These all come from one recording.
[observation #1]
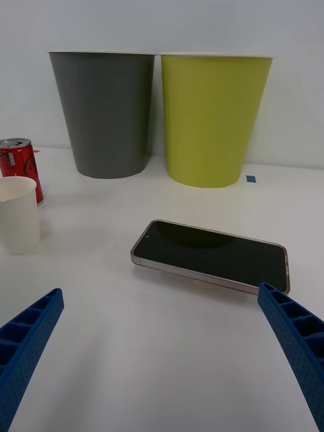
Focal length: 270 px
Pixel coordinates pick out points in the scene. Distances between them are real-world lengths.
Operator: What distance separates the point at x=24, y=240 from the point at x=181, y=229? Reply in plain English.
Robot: I get 197 millimetres.
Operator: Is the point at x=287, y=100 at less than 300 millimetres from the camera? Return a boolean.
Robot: false
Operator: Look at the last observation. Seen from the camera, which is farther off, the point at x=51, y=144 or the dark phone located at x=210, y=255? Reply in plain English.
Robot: The point at x=51, y=144 is more distant.
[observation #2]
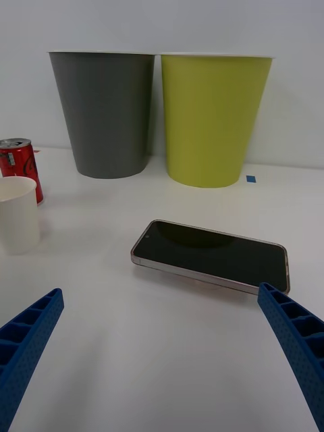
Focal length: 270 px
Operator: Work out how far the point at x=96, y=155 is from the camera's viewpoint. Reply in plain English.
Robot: Approximately 525 millimetres.
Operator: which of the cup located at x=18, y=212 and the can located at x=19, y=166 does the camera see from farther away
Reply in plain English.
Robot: My answer is the can.
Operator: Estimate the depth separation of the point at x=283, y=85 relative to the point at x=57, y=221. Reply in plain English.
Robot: 150 millimetres more distance.
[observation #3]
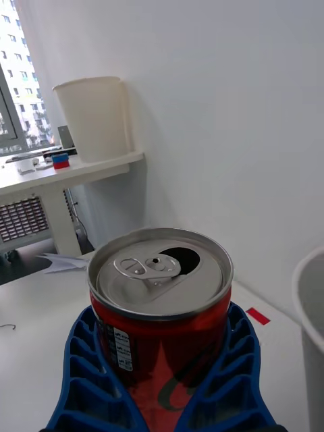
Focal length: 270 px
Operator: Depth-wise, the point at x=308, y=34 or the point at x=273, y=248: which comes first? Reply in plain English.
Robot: Looks like the point at x=308, y=34.
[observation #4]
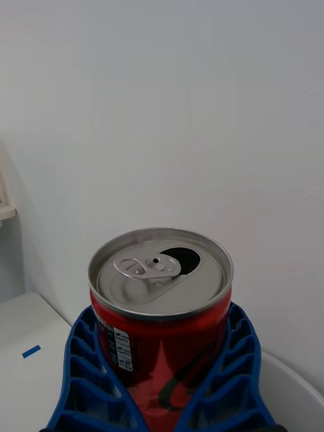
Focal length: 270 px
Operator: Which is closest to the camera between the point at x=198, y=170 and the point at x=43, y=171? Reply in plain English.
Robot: The point at x=198, y=170, it seems.
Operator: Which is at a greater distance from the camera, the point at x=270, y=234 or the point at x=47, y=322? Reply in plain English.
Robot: The point at x=47, y=322 is further.
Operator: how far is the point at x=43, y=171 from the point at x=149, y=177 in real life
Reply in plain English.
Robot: Straight line: 333 millimetres.
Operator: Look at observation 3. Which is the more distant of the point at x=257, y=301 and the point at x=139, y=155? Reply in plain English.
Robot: Looks like the point at x=139, y=155.
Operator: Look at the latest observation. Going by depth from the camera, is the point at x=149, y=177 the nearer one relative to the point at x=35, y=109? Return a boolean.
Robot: true
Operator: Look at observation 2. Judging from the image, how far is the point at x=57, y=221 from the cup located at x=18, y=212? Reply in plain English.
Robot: I get 104 millimetres.
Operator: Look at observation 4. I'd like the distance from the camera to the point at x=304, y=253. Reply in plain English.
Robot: Somewhere near 191 millimetres.
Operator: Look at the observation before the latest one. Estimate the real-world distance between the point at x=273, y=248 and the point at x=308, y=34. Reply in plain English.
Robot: About 317 millimetres apart.
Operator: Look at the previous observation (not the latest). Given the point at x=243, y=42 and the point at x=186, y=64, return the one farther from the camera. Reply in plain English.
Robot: The point at x=186, y=64.
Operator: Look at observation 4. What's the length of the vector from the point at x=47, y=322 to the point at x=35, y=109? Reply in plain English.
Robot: Roughly 508 millimetres.
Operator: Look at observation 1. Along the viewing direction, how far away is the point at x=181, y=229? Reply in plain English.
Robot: It's 328 millimetres away.
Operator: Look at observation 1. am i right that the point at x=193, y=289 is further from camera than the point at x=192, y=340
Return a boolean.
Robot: true
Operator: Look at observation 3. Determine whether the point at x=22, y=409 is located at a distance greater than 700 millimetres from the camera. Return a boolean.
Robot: false
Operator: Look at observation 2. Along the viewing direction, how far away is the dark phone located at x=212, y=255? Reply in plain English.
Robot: 287 millimetres from the camera.
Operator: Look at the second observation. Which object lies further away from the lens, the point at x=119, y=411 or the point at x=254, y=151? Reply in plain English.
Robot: That would be the point at x=254, y=151.
